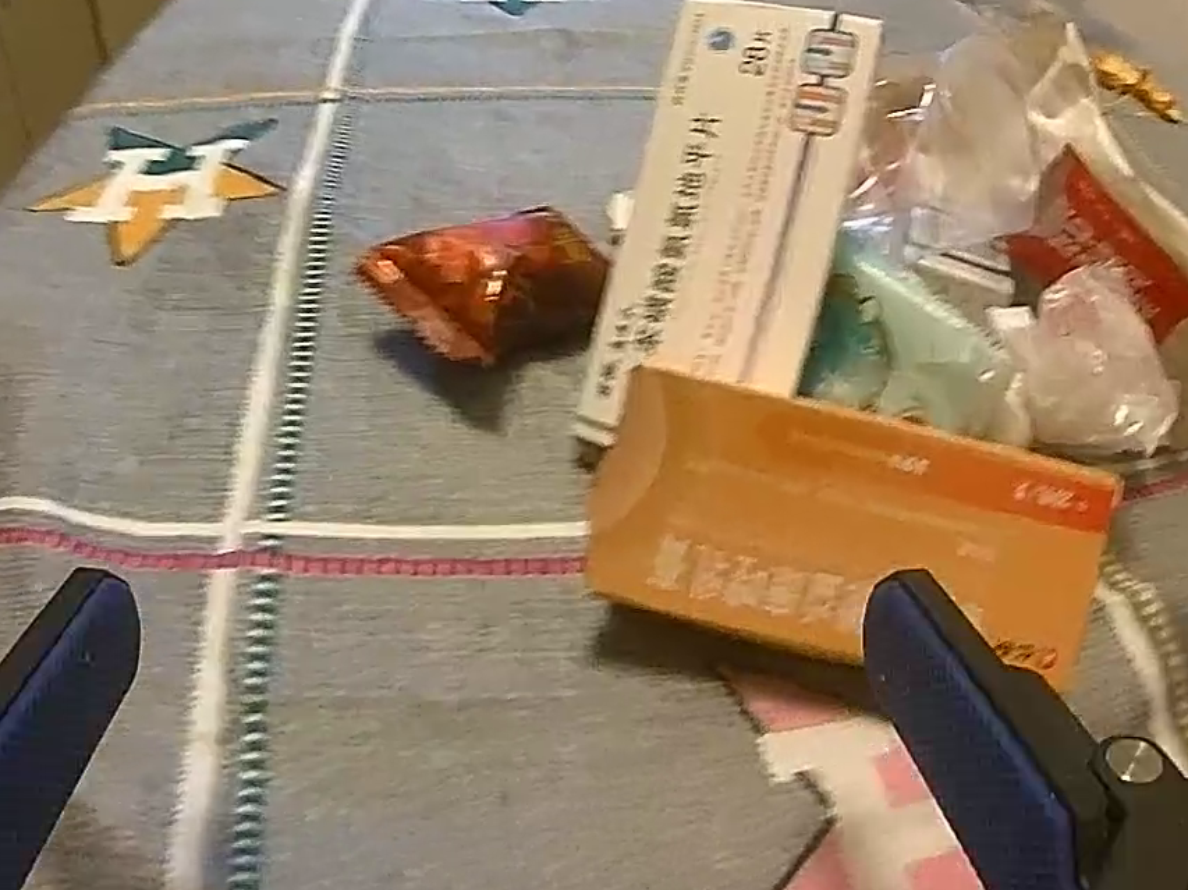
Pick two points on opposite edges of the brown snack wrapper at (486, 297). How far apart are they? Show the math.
True size: about 3.7 cm
Endpoints: (471, 223), (500, 359)
Apparent size = sqrt((500 - 471)^2 + (359 - 223)^2) = 139 px
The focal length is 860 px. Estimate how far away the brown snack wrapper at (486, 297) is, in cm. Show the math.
Distance = focal length * true size / apparent size = 860 * 3.7 / 139 = 22.9 cm
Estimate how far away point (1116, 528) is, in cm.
18.2
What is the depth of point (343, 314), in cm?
24.8
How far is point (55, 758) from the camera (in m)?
0.078
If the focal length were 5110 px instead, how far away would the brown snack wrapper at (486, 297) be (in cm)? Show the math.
Distance = focal length * true size / apparent size = 5110 * 3.7 / 139 = 136.0 cm
